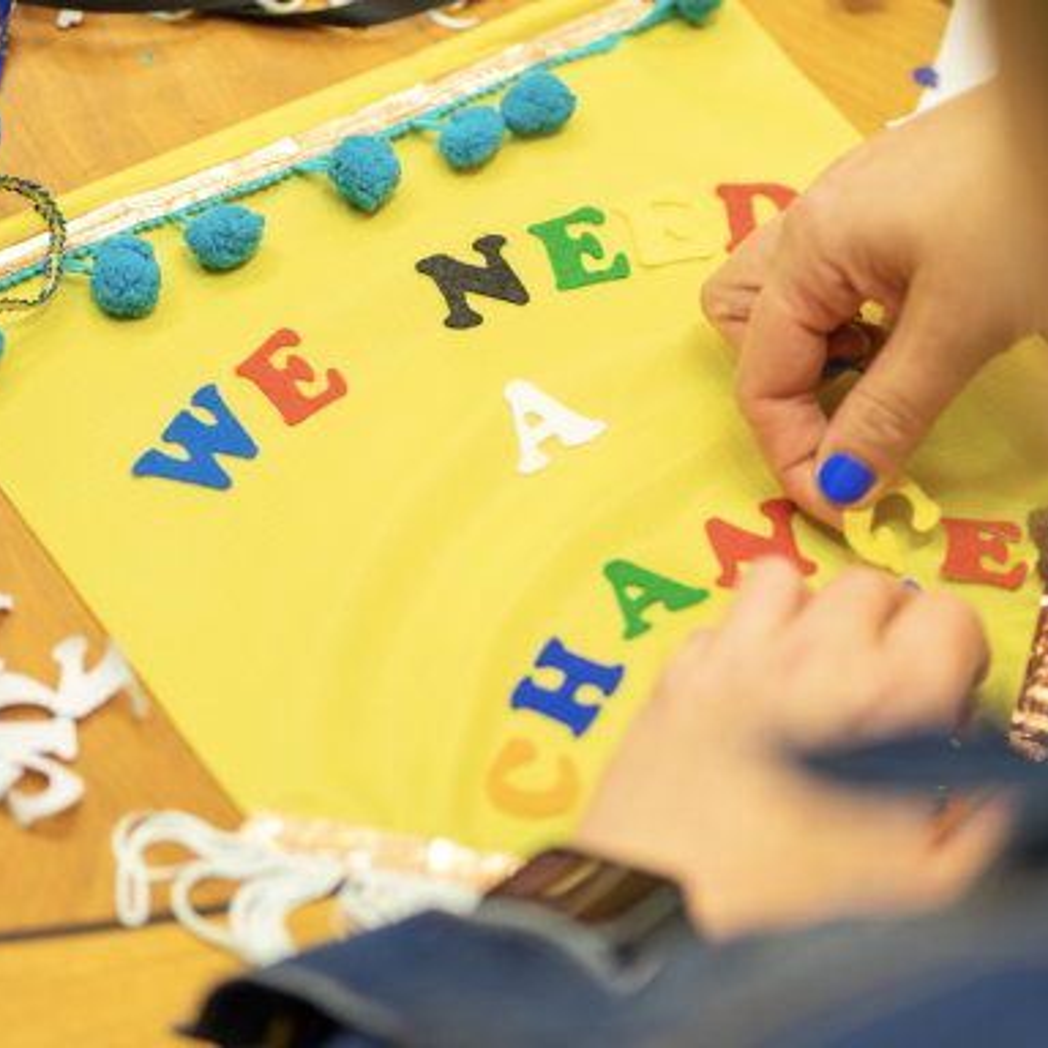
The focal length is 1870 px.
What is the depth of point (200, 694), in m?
0.553
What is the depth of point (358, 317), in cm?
62.4
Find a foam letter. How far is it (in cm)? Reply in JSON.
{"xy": [200, 446], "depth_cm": 59.3}
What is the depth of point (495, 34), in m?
0.705
